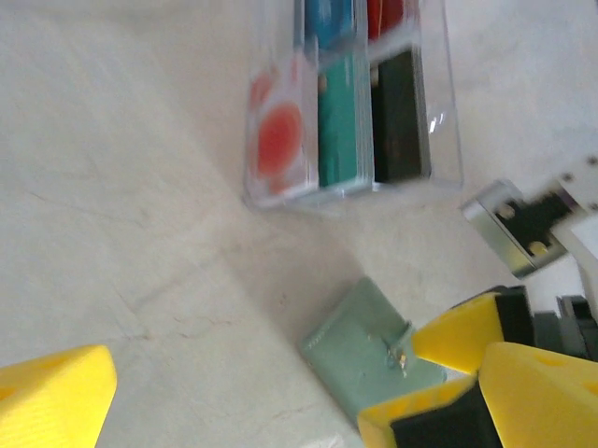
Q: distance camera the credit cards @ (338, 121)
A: 22.5 cm
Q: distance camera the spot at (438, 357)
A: 23.8 cm
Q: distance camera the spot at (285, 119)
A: 23.7 cm
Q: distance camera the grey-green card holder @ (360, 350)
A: 24.6 cm
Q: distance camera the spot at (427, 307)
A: 30.6 cm
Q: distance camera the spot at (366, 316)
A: 25.6 cm
